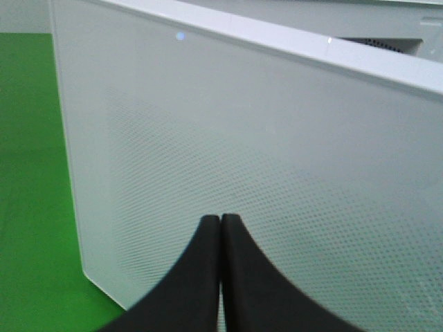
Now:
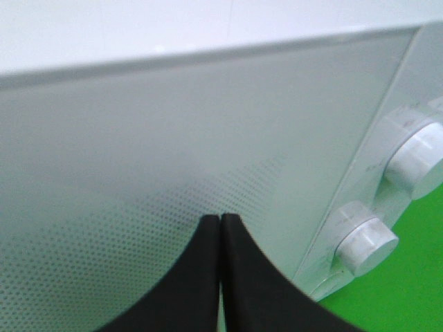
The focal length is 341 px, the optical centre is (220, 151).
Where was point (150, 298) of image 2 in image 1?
on the gripper
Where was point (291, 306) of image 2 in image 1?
on the gripper
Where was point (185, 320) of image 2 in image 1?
on the gripper
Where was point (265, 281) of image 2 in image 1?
on the gripper
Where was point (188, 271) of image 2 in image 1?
on the gripper
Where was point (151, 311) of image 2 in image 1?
on the gripper
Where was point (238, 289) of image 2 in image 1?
on the gripper
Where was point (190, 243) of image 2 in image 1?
on the gripper
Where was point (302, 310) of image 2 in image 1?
on the gripper
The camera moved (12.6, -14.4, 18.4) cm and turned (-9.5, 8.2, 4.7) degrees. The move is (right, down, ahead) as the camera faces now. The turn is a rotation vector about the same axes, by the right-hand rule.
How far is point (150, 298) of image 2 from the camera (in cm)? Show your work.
In image 1: it moves with the camera, so can't triangulate
Depth by eye ≈ 7.0 cm
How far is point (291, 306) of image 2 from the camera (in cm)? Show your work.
In image 1: it moves with the camera, so can't triangulate
Depth by eye ≈ 6.7 cm
